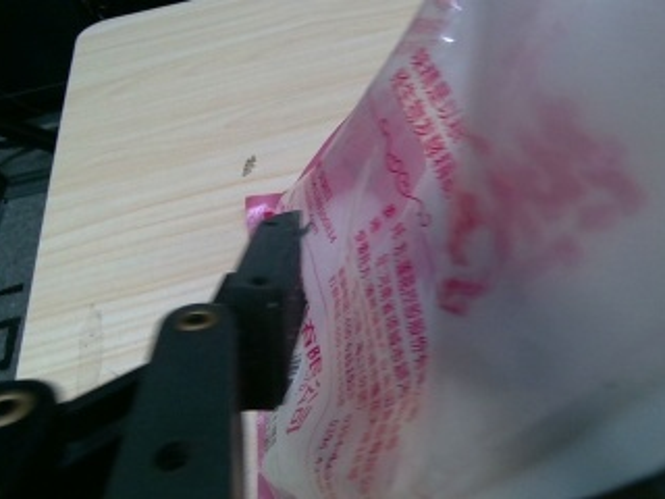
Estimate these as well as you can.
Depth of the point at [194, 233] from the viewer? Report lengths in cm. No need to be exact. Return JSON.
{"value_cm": 22}
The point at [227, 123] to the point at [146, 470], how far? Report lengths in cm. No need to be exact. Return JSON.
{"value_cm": 24}
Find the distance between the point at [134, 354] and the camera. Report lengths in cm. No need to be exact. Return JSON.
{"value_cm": 18}
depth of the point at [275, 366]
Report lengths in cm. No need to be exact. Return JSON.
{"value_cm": 9}
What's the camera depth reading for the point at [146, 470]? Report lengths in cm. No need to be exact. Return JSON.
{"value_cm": 5}
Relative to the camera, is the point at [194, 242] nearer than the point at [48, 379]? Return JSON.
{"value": false}
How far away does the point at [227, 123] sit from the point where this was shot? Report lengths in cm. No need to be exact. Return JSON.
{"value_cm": 27}
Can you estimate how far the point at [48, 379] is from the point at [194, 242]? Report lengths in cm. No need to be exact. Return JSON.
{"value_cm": 8}
